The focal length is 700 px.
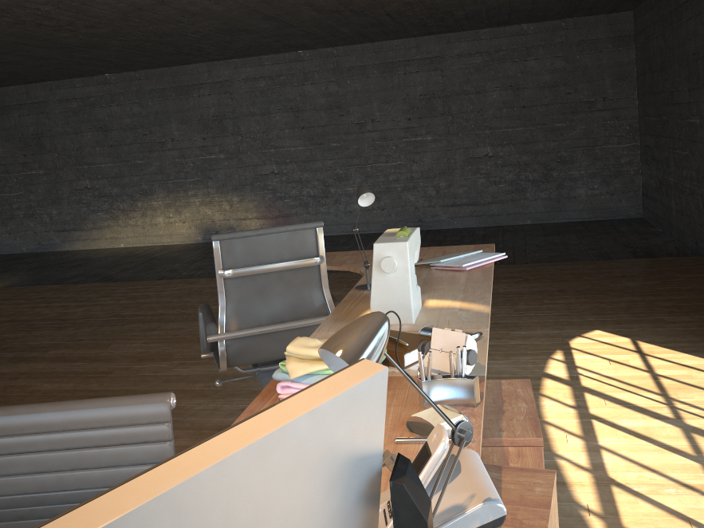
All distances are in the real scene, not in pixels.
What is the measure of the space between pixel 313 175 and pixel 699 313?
615 cm

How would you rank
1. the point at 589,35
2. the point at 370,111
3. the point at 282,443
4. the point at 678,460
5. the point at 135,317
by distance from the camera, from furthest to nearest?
the point at 370,111 → the point at 589,35 → the point at 135,317 → the point at 678,460 → the point at 282,443

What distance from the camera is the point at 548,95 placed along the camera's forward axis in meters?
8.97

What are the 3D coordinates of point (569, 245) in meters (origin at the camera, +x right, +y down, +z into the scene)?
(2.35, -0.21, 7.64)

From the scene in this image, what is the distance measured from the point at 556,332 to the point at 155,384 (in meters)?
2.45

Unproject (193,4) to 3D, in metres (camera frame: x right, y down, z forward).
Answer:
(-1.31, -2.15, 5.65)

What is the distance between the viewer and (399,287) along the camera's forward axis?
2221 mm

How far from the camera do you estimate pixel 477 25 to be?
859 centimetres

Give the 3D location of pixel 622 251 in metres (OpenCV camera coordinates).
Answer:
(2.69, -0.13, 7.06)

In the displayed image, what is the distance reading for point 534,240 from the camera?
811 cm

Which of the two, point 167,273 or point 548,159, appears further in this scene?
point 548,159

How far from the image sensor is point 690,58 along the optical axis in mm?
6142

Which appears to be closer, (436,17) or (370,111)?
(436,17)

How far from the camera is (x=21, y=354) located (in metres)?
5.03

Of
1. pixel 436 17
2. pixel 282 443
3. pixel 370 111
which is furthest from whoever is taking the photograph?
pixel 370 111

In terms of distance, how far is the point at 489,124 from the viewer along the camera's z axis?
920 centimetres

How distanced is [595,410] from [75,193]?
9291 mm

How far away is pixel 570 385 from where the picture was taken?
3586mm

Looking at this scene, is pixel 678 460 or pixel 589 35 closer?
pixel 678 460

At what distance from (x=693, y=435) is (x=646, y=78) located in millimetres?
6233

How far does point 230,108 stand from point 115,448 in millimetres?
8910

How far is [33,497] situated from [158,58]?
826 centimetres

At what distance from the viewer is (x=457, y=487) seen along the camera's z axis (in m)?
1.07
